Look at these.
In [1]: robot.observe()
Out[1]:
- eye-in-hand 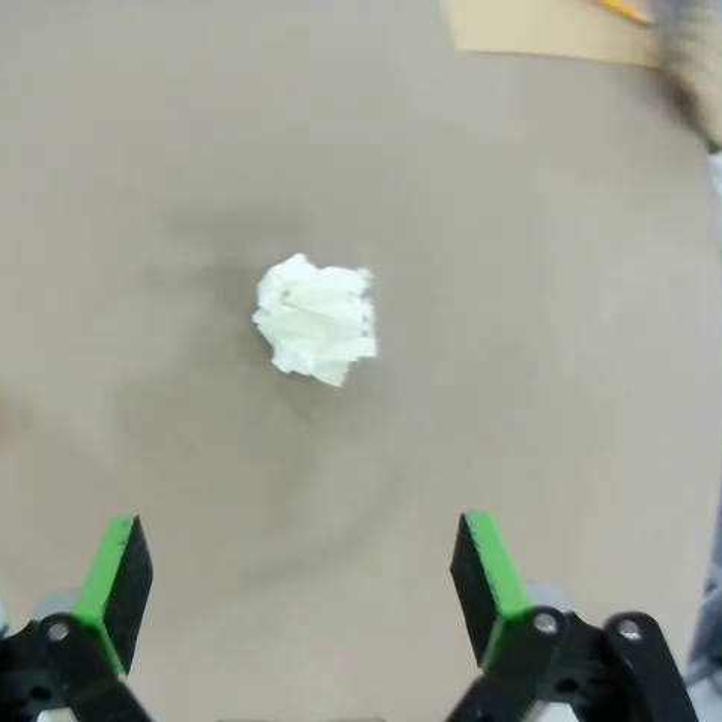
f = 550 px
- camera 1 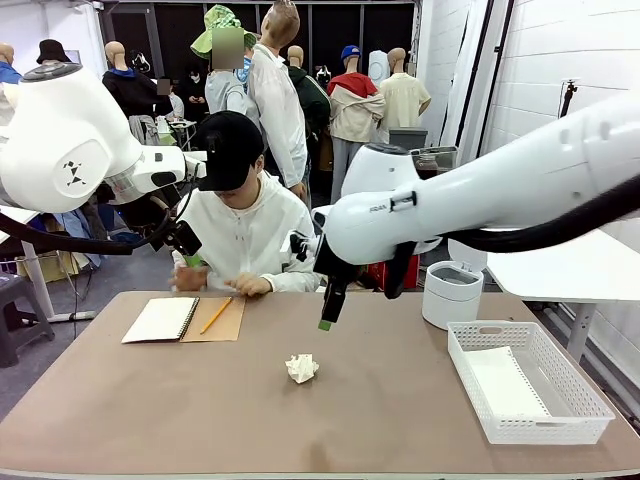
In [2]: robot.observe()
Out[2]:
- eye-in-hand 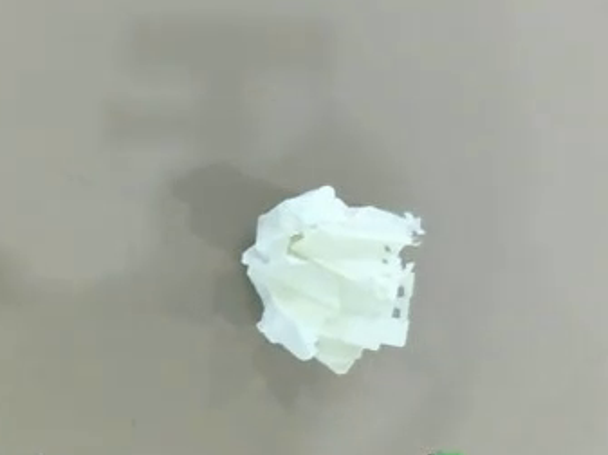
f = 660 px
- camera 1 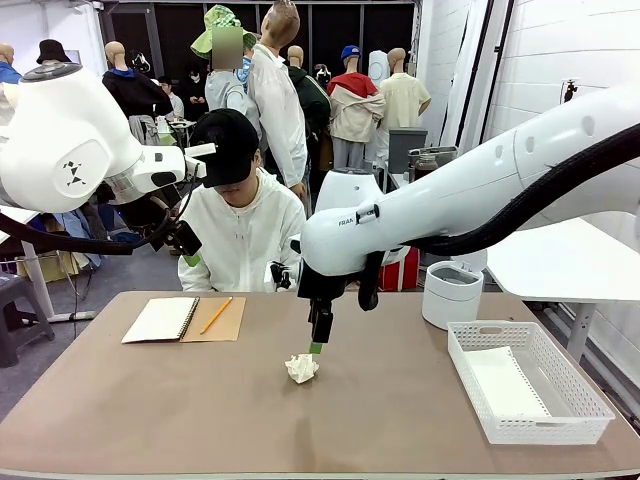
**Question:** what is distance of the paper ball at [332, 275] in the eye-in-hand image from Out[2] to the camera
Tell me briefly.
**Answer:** Approximately 9.4 inches.

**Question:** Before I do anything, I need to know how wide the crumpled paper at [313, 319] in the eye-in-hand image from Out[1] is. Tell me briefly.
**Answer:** 2.7 inches wide.

